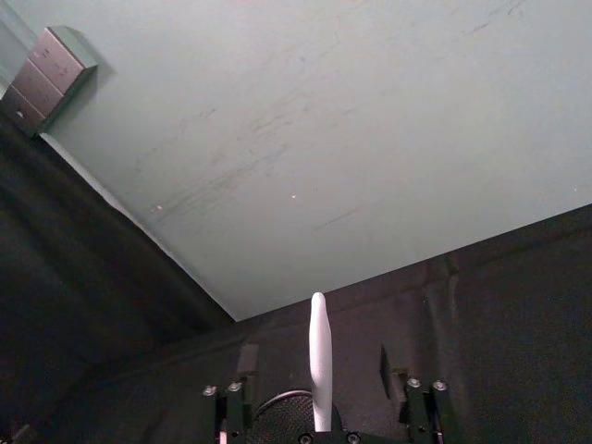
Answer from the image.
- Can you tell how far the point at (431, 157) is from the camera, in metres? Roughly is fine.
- ~0.67 metres
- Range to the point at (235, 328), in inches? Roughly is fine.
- ~22 inches
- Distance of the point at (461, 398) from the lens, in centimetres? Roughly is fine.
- ~28 centimetres
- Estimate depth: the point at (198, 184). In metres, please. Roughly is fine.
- ~0.84 metres
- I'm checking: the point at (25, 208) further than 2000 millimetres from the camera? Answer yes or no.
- No
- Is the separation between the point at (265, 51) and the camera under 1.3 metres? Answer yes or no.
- Yes
